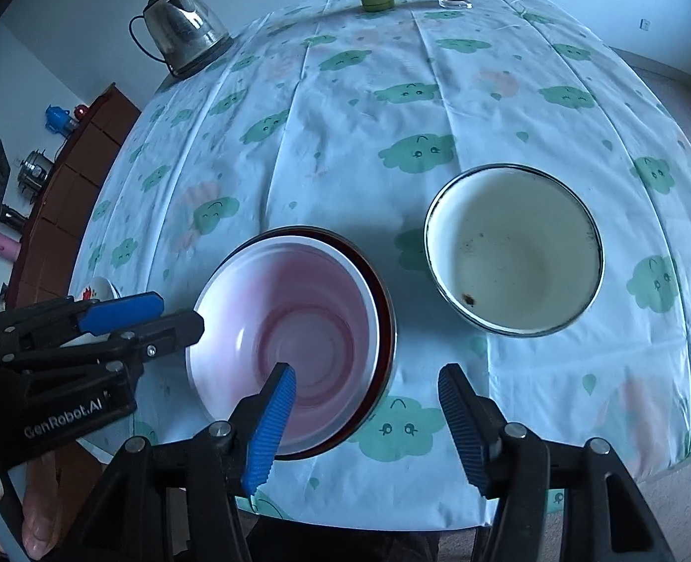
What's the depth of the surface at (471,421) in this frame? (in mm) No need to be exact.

77

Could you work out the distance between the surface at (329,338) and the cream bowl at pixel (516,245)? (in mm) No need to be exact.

140

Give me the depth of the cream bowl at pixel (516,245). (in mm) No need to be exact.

186

